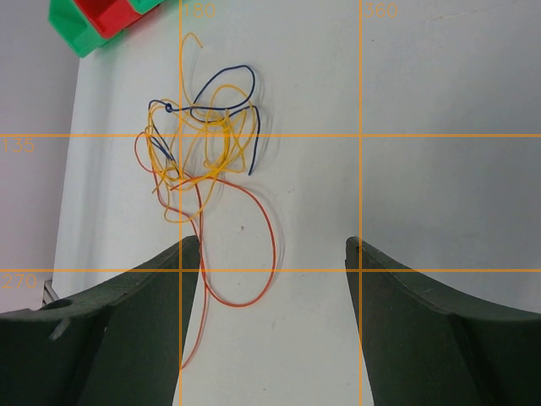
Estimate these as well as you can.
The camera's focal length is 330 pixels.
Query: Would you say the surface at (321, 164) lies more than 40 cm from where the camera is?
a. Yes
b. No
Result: b.
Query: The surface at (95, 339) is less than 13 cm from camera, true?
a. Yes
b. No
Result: a.
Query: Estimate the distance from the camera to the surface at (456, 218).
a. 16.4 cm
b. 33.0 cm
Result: a.
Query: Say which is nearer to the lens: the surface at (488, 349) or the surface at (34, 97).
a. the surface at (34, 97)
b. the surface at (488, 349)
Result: b.
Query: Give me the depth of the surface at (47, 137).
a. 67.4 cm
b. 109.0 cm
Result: a.
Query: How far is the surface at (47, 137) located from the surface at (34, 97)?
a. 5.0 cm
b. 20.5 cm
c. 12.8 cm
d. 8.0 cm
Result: d.
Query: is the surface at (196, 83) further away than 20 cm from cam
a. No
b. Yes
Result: b.
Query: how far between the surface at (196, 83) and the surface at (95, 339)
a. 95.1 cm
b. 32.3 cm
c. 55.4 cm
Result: b.
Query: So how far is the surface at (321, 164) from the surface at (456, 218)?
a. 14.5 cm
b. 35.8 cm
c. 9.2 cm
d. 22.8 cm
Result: c.
